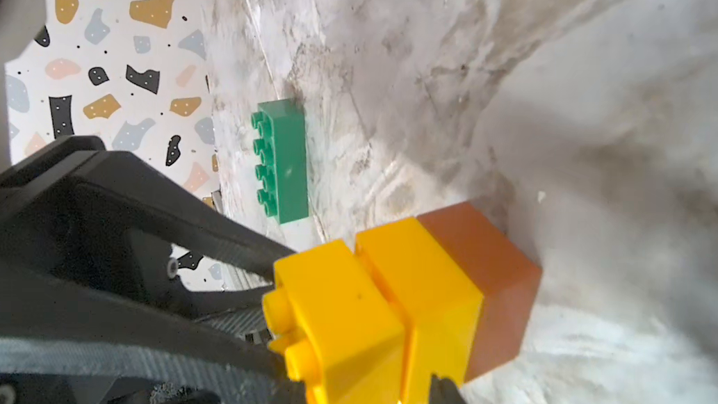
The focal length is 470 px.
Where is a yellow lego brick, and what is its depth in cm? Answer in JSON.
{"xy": [333, 323], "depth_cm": 10.3}
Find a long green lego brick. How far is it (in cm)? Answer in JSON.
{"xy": [278, 117], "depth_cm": 26.3}
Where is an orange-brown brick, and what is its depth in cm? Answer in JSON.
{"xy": [505, 274], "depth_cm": 11.8}
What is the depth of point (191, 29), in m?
0.62
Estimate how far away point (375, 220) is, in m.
0.20
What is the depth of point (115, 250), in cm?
14.6
